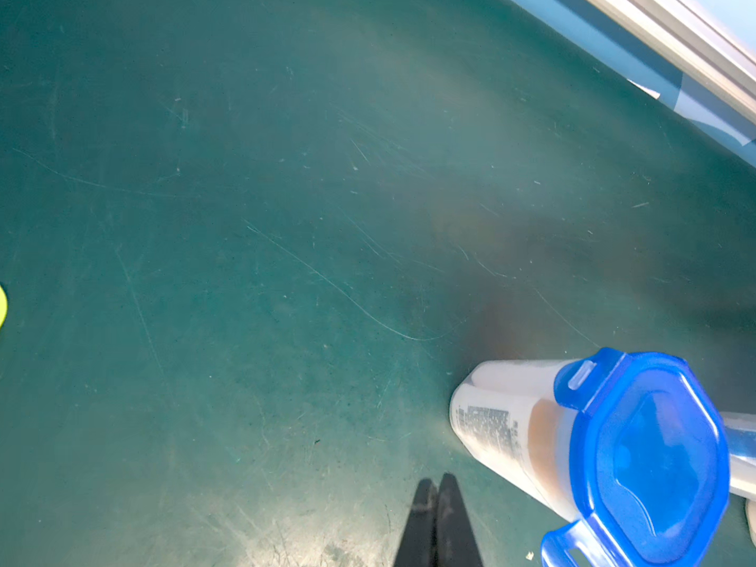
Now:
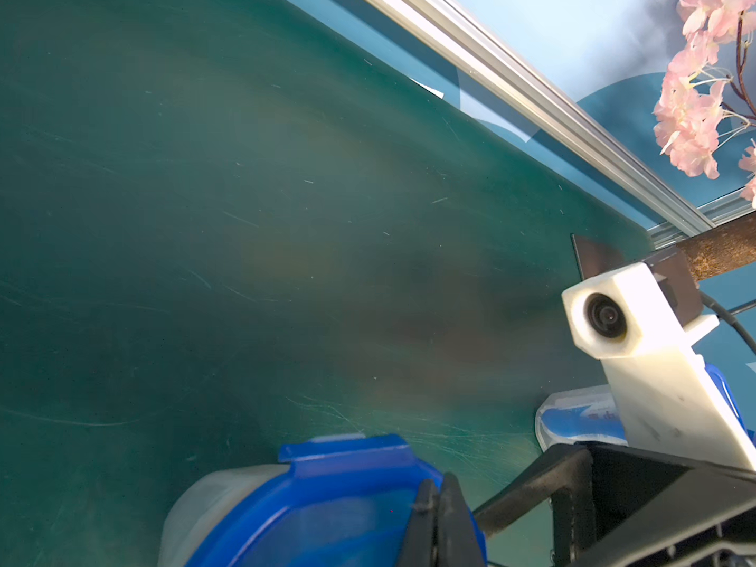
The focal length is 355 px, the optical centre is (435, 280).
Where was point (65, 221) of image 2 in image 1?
[400, 203]
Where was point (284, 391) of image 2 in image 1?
[505, 344]
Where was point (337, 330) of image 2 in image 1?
[544, 307]
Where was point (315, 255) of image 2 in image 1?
[535, 244]
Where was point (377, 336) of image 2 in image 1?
[572, 318]
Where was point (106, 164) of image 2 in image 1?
[421, 165]
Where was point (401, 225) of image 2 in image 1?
[603, 226]
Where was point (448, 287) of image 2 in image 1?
[636, 288]
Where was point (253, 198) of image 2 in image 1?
[499, 195]
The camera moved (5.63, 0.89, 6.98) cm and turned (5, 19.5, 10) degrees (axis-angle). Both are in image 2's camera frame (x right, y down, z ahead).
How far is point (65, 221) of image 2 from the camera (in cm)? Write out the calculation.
In image 1: (400, 203)
Lens distortion: small
With the camera's turn undone = (400, 203) rotated by (-5, -19.5, -10) degrees = (259, 248)
Parallax in x = 259 - 65 = 194 px
Pixels from centre = 259 - 435 = -176 px
Depth = (focal length · move right - pixels from centre · move ahead) / parallax = (355 · 5.63 - (-176) · 6.98) / 194 = (1998.65 - (-1228.48)) / 194 = 3227.13 / 194 = 16.6 cm
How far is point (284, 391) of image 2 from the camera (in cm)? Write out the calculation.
In image 1: (505, 344)
Lens distortion: small
With the camera's turn undone = (505, 344) rotated by (-5, -19.5, -10) degrees = (397, 373)
Parallax in x = 397 - 284 = 113 px
Pixels from centre = 397 - 435 = -38 px
Depth = (focal length · move right - pixels from centre · move ahead) / parallax = (355 · 5.63 - (-38) · 6.98) / 113 = (1998.65 - (-265.24)) / 113 = 2263.89 / 113 = 20.0 cm
